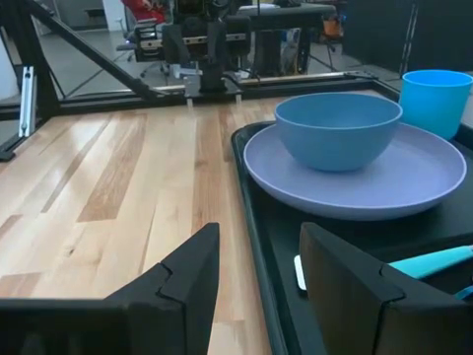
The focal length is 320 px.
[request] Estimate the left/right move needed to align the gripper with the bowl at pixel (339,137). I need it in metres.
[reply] 0.104 metres to the right
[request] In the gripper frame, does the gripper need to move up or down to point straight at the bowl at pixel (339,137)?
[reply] down
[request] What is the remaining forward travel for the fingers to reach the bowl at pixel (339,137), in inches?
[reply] 9.2 inches
